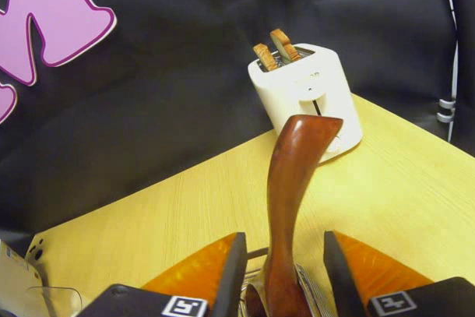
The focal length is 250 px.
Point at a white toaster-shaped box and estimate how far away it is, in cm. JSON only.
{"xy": [301, 89], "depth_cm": 29.0}
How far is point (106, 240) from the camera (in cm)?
36.8
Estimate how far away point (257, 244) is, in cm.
27.7
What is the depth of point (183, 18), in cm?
34.7
